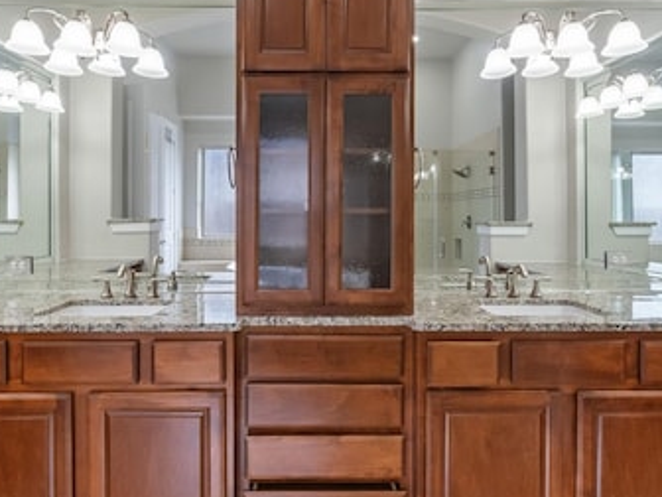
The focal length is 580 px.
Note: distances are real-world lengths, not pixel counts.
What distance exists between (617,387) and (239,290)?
4.33 feet

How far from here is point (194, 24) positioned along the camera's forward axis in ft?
8.16

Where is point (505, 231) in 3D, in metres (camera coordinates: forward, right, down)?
(2.62, 0.78, -0.08)

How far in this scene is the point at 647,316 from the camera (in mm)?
2071

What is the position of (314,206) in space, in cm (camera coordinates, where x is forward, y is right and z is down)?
(205, -6, -16)

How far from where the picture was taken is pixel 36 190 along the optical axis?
8.41 feet

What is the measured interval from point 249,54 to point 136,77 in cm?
81

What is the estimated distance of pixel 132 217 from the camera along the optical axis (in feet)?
8.47

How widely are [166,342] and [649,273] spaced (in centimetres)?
214

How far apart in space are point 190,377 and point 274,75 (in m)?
1.07

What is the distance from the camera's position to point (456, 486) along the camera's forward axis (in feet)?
6.52

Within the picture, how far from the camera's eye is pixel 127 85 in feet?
8.30

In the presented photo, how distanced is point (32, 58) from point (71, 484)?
1.79 m

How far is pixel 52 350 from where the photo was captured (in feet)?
6.27

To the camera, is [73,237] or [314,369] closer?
[314,369]

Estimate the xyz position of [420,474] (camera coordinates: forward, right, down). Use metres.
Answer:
(1.98, 0.29, 0.74)

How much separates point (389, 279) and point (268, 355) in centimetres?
50

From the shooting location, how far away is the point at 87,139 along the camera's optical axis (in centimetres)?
256

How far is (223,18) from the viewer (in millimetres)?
2462

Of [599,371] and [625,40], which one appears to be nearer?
[599,371]

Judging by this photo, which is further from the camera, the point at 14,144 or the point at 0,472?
the point at 14,144
